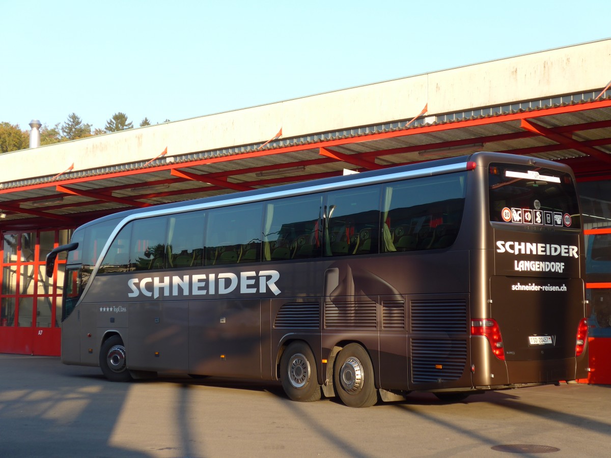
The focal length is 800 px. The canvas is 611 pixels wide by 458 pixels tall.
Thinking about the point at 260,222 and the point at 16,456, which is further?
the point at 260,222

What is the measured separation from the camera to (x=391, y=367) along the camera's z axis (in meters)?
11.3

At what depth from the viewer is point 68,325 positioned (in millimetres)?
18172

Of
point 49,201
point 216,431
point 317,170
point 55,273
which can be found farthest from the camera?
point 55,273

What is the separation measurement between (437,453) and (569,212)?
501cm

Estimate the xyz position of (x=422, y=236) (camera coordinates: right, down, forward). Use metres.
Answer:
(1.62, 0.11, 11.02)

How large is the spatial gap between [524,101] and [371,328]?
454 centimetres

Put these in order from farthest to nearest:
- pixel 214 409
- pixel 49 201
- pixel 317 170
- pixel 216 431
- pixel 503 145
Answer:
pixel 49 201, pixel 317 170, pixel 503 145, pixel 214 409, pixel 216 431

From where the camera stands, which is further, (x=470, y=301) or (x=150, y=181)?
(x=150, y=181)

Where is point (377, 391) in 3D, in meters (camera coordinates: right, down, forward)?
(1.08, 2.44, 11.96)

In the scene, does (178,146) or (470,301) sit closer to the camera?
(470,301)

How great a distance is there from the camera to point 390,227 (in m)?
11.5

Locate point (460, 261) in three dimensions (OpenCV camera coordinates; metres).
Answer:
(2.04, 0.43, 10.48)

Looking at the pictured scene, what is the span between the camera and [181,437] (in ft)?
29.5

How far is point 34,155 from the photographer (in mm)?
22438

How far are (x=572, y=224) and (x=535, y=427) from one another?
3176mm

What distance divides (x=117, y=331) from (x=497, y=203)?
30.3 feet

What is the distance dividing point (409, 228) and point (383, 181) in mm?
920

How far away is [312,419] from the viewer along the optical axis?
10.6m

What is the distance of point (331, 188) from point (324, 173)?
616cm

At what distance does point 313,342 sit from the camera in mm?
12602

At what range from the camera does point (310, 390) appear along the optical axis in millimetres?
12633

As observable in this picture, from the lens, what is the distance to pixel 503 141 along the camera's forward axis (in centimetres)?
1477
